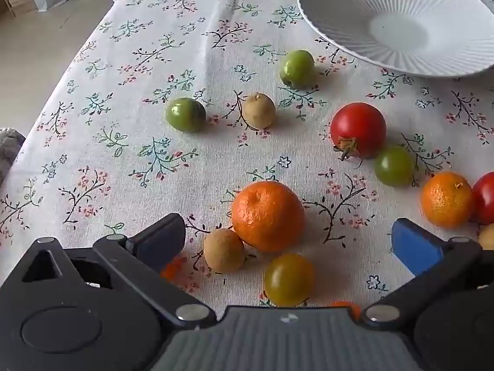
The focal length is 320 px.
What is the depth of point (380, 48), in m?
0.278
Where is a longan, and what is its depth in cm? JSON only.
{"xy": [222, 250], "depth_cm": 17.5}
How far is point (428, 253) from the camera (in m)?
0.100
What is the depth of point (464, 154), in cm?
22.9
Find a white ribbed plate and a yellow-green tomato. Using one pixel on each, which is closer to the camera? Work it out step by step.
White ribbed plate: pixel (401, 25), depth: about 31.2 cm
Yellow-green tomato: pixel (290, 278), depth: about 16.3 cm
Depths: 16.3 < 31.2
Closer to the camera: yellow-green tomato
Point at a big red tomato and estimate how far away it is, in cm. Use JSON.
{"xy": [357, 130], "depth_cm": 20.9}
